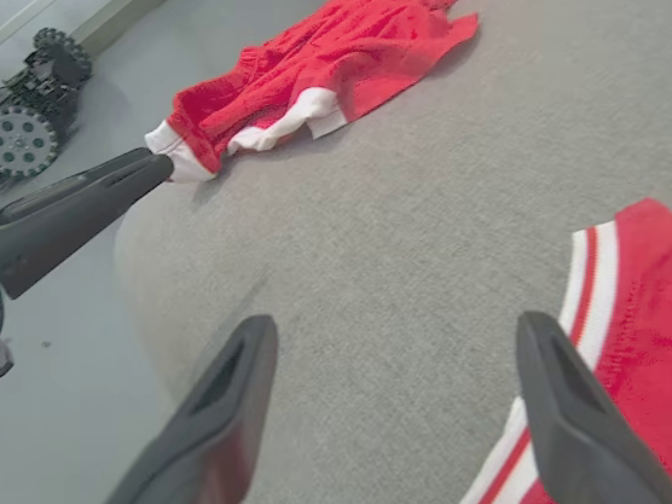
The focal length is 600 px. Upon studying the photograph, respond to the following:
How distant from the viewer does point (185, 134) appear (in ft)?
1.389

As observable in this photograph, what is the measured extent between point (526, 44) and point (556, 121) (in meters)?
0.083

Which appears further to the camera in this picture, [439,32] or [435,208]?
[439,32]

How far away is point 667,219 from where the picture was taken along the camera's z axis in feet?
0.596

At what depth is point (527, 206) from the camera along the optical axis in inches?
10.35

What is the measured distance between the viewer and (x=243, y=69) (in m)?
0.468

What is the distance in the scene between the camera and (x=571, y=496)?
7.5 cm

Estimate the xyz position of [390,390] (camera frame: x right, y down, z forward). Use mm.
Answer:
(24, 59, 250)

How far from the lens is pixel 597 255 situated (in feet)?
0.593

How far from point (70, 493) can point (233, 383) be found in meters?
0.987

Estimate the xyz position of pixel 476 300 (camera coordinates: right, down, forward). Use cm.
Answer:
(6.0, 2.1, 24.8)

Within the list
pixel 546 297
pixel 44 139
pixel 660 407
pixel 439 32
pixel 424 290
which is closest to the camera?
pixel 660 407

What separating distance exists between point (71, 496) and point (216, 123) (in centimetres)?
73.7

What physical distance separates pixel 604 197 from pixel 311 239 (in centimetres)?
16.1

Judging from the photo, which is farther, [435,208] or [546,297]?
[435,208]

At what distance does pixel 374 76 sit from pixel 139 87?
62.51 inches

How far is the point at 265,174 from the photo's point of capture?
41.8cm

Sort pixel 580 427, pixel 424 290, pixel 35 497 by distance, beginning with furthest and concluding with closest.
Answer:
pixel 35 497, pixel 424 290, pixel 580 427

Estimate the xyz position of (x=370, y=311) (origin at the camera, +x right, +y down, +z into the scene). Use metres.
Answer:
(0.017, 0.028, 0.282)

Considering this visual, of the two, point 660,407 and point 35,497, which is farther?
point 35,497

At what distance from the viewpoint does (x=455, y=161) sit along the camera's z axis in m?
0.310

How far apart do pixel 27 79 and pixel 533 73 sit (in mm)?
1748

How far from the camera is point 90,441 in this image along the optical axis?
38.73 inches
